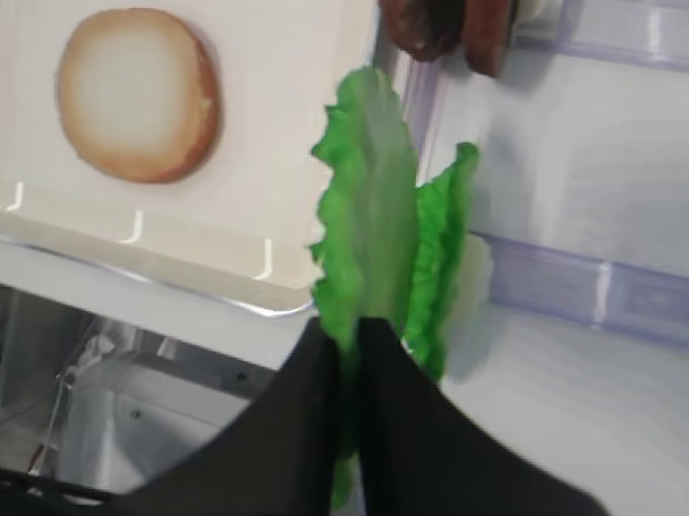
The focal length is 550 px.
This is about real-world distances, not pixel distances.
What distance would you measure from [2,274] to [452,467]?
0.37 metres

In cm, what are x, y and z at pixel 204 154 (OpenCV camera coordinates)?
(-7.8, -5.8, 31.0)

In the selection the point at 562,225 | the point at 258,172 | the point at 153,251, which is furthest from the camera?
the point at 153,251

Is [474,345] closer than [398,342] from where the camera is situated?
No

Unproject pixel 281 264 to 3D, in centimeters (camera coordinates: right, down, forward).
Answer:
(-3.5, 0.3, 30.8)

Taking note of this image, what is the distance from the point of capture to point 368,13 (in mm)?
281

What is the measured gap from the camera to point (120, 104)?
0.30 meters

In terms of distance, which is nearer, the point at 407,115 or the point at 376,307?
the point at 376,307

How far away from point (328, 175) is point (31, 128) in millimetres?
192

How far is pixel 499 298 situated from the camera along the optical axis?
0.28 meters

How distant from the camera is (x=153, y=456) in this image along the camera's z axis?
595mm

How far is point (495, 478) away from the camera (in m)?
0.06

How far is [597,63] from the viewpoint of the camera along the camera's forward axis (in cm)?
25.8

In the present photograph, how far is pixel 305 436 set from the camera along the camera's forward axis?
7.4cm

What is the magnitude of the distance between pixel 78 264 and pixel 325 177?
166 millimetres

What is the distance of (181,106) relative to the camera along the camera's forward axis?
29.4 centimetres

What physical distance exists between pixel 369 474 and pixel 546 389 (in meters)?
0.21

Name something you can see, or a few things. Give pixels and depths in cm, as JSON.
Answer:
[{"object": "bright green ruffled lettuce leaf", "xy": [374, 207], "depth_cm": 13.0}]
